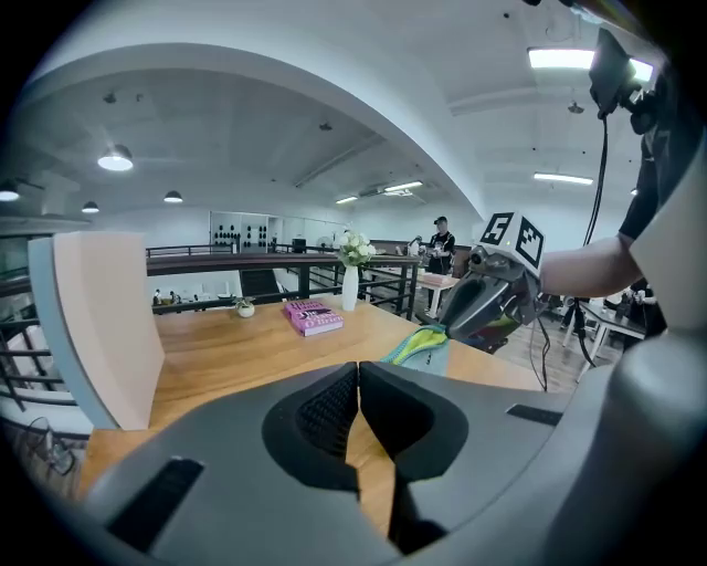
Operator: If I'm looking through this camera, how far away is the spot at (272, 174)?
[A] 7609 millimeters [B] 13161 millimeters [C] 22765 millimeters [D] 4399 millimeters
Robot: [D]
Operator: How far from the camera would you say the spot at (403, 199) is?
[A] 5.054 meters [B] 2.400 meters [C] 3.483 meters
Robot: [A]
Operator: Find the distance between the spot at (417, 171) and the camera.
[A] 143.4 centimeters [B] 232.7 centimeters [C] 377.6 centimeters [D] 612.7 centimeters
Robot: [C]
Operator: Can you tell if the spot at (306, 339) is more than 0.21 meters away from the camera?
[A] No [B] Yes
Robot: [B]
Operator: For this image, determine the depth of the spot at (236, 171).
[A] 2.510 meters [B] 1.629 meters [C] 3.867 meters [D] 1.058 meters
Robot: [C]
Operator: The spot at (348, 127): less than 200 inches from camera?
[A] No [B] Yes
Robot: [B]
